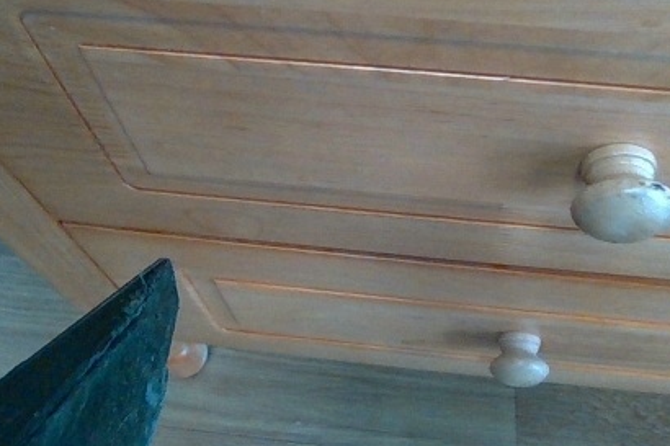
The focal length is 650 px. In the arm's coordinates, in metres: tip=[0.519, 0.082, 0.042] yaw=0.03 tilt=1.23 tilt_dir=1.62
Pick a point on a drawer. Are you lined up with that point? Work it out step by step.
Drawer: at (347, 116)
Going straight down, the gripper lands: below the picture
Gap right in the picture ≈ -0.018 m
Gap up in the picture ≈ 0.061 m
Picture right, in the arm's axes = (cos(yaw), sin(yaw)) = (cos(0.03), sin(0.03)) = (1.000, 0.030)
Picture up, in the arm's axes = (-sin(yaw), cos(yaw)) = (-0.030, 1.000)
Move = gap right · picture right + gap up · picture up = -0.018 · (1.000, 0.030) + 0.061 · (-0.030, 1.000) = (-0.020, 0.060) m
Goal = tip + move = (0.519, 0.082) + (-0.020, 0.060) = (0.499, 0.142) m
Distance to move = √((-0.020)² + 0.060²) = 0.063 m
Lined up (within 0.02 m)? 0.063 ≥ 0.02, so no
